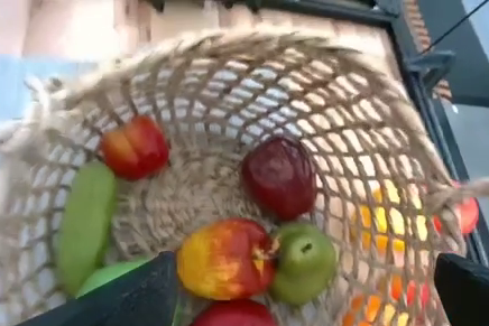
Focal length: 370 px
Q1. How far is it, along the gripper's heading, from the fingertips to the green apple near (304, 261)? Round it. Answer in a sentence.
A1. In the gripper's forward direction, the gap from the tips to the green apple near (304, 261) measures 18 centimetres.

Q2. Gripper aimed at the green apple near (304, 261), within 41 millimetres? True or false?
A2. false

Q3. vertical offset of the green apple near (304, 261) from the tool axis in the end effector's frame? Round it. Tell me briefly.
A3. Move 10 centimetres down.

